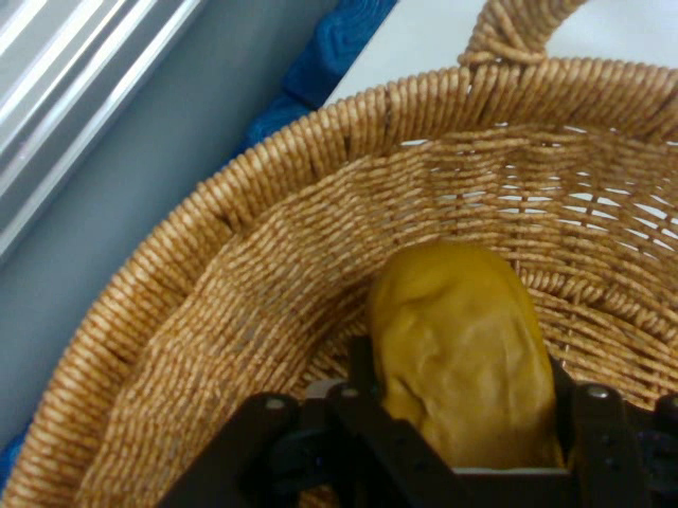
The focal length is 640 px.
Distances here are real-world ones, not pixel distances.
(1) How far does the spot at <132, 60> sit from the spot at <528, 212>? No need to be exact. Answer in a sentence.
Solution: A string stretched from the spot at <528, 212> to the spot at <132, 60> would measure 27 centimetres.
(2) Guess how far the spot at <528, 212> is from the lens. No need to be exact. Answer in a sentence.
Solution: The spot at <528, 212> lies at roughly 22 centimetres from the camera.
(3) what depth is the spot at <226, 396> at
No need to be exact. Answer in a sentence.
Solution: Seen from the camera, the spot at <226, 396> lies at a depth of 21 centimetres.
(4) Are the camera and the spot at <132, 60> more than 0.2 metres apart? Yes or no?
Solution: yes
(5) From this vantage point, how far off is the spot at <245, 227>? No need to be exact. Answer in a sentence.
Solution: The camera is separated from the spot at <245, 227> by 19 centimetres.
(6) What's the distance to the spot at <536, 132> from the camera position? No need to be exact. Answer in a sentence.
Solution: In camera coordinates, the spot at <536, 132> has a depth of 19 centimetres.
